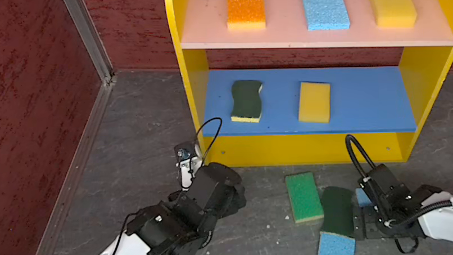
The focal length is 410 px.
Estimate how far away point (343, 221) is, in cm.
92.9
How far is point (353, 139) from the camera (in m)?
0.846
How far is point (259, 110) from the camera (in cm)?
93.6
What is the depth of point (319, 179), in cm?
100.8
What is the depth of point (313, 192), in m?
0.966
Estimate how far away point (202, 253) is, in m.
0.891
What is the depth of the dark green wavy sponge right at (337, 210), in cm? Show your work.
Physical size ≈ 11.2 cm
Endpoints: (337, 187), (337, 233)
Size in the image = 233 - 187 = 46 px
Depth = focal length · physical size / size in the image = 410 · 11.2 / 46 = 99.8 cm
